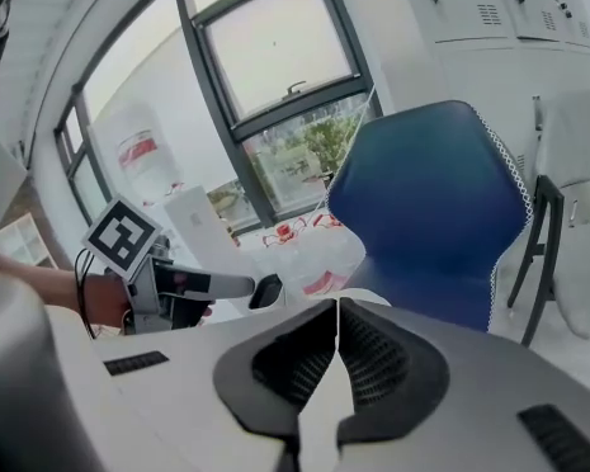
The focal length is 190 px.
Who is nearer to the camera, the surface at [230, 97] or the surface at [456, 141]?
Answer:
Closer: the surface at [456, 141]
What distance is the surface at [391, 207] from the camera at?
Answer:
Roughly 41 centimeters.
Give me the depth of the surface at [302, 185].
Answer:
It's roughly 137 centimeters from the lens.
